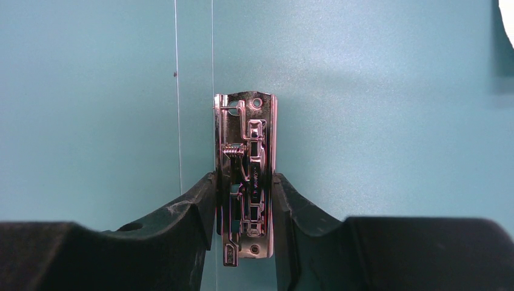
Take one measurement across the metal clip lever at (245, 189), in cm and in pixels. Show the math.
Real size ≈ 8.9 cm
Endpoints: (245, 92), (245, 257)
Size in the image = 257 - 92 = 165 px
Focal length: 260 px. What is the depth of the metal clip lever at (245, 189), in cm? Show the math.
Depth = focal length × real size / size in the image = 260 × 8.9 / 165 = 14.0 cm
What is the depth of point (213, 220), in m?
0.140
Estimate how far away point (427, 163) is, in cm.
14.4
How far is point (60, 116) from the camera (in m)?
0.154
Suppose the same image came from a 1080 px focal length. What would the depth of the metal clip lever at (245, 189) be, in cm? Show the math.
Depth = focal length × real size / size in the image = 1080 × 8.9 / 165 = 58.3 cm
